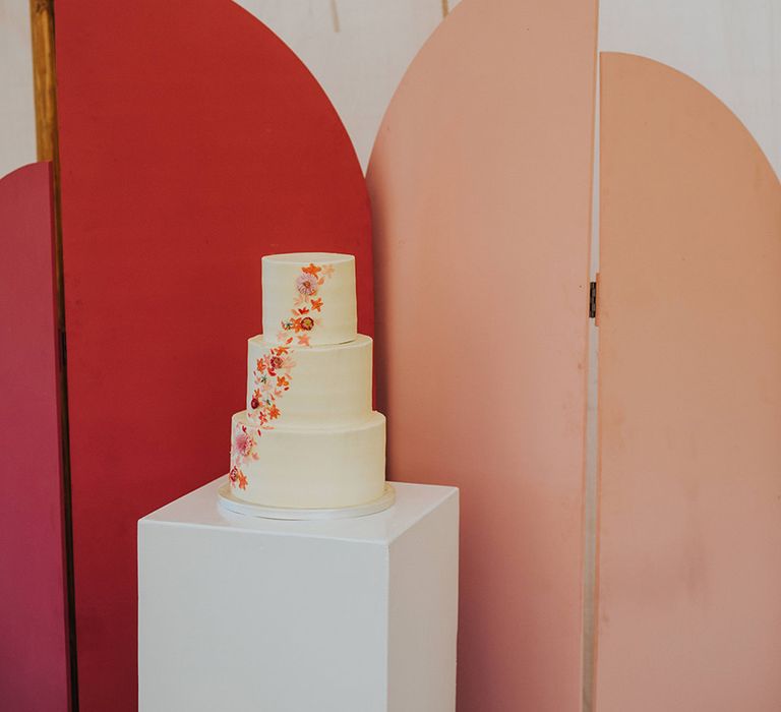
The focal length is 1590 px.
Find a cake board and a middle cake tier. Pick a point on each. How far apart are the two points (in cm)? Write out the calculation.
Cake board: at (304, 512), depth ~ 245.9 cm
Middle cake tier: at (309, 383), depth ~ 247.4 cm
Offset across the image ~ 19.8 cm
Depth offset = 247.4 - 245.9 = 1.5 cm
Total distance = sqrt(offset across the image**2 + depth offset**2) = sqrt(19.8**2 + 1.5**2) = 19.9 cm
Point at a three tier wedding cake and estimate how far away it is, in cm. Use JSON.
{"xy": [308, 393], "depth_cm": 247.5}
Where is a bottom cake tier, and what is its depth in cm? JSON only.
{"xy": [309, 464], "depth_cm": 246.6}
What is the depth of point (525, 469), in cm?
269.4
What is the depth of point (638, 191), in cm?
266.9
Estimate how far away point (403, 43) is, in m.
3.263
